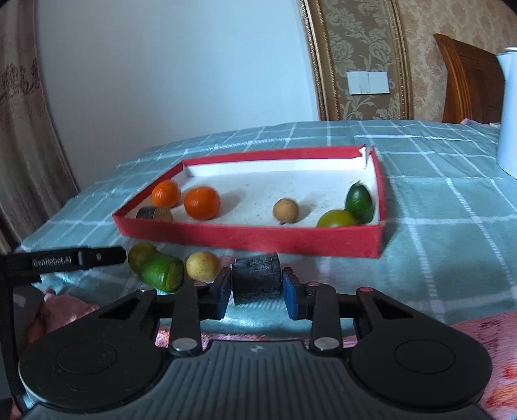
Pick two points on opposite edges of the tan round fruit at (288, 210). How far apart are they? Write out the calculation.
Real size ~ 2.8 cm
Opposite edges: (272, 212), (299, 209)
Size in the image = sqrt((299 - 272)**2 + (212 - 209)**2) = 27 px
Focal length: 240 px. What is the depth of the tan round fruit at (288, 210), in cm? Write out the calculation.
Distance = focal length * real size / size in the image = 240 * 2.8 / 27 = 24.9 cm
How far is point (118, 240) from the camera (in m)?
0.293
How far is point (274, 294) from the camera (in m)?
0.134
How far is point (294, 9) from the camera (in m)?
0.674
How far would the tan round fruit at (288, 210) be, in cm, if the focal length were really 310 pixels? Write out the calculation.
Distance = focal length * real size / size in the image = 310 * 2.8 / 27 = 32.1 cm
